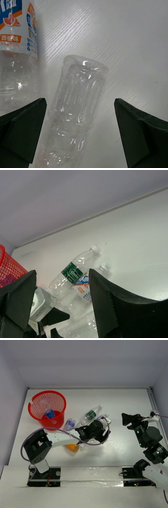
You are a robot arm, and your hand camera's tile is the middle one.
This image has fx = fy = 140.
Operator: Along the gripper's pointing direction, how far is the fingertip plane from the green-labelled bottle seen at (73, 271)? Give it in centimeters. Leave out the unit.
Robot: 18.3
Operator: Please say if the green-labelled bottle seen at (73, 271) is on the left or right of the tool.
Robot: right
